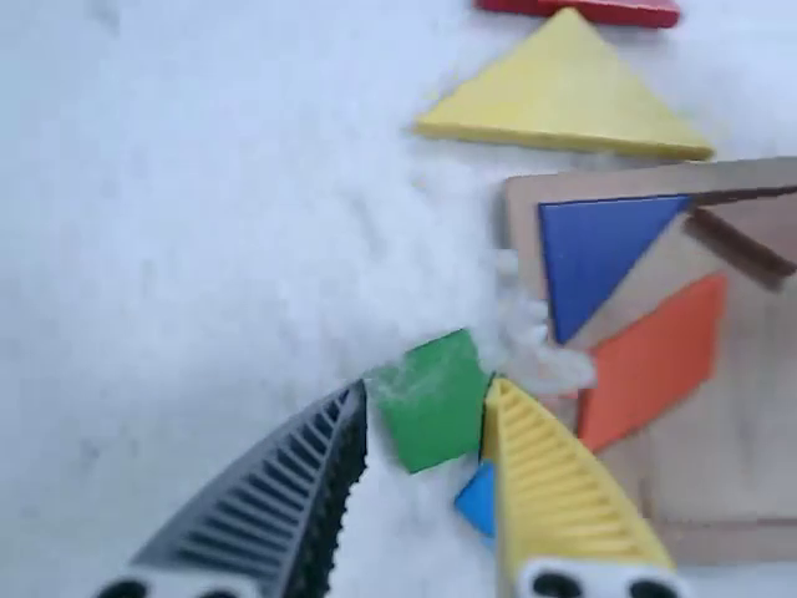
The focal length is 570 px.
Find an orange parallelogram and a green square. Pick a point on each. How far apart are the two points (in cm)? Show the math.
Orange parallelogram: at (650, 361), depth: about 17.2 cm
Green square: at (432, 399), depth: about 16.9 cm
Gap in the image plane: about 6.7 cm
Depth gap = 17.2 - 16.9 = 0.3 cm
Distance = sqrt(gap in the image plane^2 + depth gap^2) = sqrt(6.7^2 + 0.3^2) = 6.7 cm
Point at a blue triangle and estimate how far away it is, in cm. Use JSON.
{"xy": [597, 249], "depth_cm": 17.3}
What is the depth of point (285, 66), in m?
0.186
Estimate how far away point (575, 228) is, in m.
0.173
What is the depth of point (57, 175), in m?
0.189
